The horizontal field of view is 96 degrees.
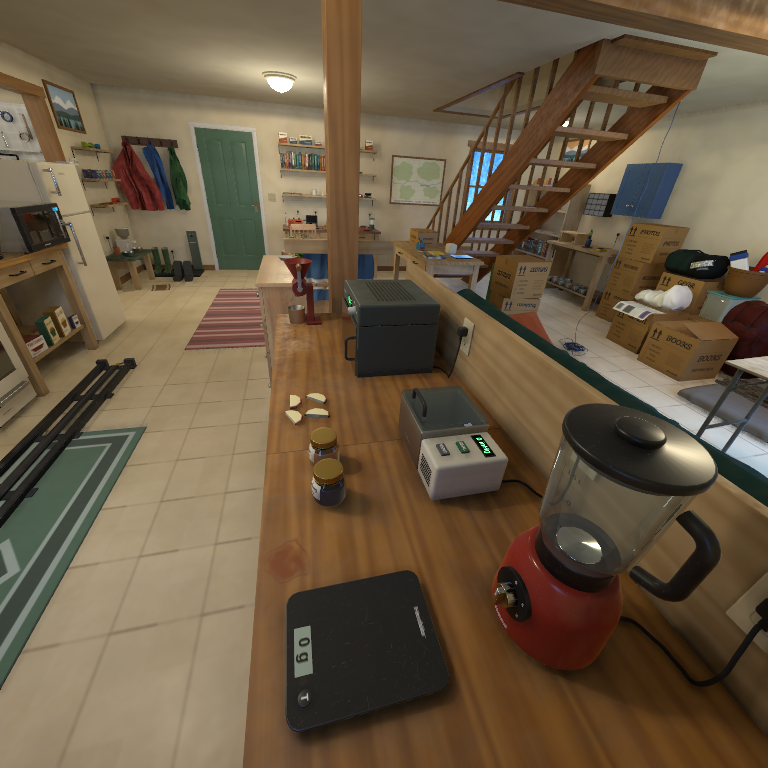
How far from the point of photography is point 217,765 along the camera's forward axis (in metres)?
0.985

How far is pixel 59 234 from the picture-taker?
2.618 m

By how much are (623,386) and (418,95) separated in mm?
3948

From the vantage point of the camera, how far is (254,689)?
0.466 meters

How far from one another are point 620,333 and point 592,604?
4.335 meters

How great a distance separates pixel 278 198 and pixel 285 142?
79.5 cm

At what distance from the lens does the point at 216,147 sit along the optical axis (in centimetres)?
512.3

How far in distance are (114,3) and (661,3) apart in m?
3.152

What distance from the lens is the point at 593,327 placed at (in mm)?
4447

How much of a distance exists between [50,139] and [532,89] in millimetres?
4892

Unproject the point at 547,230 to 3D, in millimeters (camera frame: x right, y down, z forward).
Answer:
(3021, -2836, 6390)

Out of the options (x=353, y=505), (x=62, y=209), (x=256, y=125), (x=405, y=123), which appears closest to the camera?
(x=353, y=505)

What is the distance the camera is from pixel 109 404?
244.1 centimetres

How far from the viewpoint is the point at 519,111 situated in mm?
4535

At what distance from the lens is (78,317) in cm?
298.4

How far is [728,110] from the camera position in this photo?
3.672 meters

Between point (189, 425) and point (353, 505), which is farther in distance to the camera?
point (189, 425)

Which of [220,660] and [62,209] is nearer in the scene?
[220,660]

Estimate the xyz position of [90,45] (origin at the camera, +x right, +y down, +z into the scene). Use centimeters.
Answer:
(-260.2, -300.1, 306.6)

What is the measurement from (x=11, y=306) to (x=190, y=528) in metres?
2.819

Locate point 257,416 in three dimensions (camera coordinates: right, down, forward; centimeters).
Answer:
(-88.4, 22.7, 241.6)

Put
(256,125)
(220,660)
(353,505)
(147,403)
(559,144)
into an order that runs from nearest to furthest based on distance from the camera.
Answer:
(353,505), (220,660), (147,403), (256,125), (559,144)
